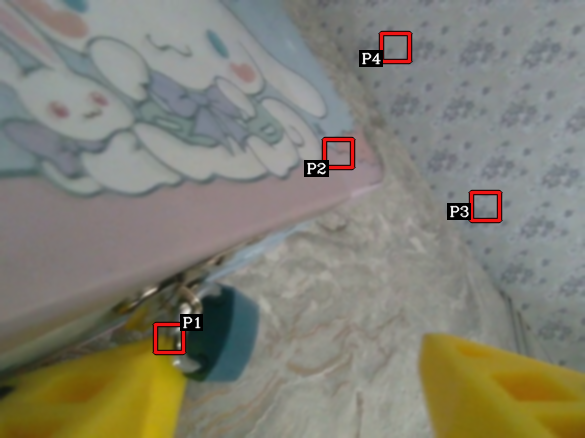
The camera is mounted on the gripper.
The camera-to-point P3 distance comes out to 0.603 metres.
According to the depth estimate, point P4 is 0.599 metres from the camera.
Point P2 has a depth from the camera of 0.096 metres.
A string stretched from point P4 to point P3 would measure 0.309 metres.
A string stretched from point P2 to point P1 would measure 0.062 metres.
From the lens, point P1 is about 0.082 metres away.
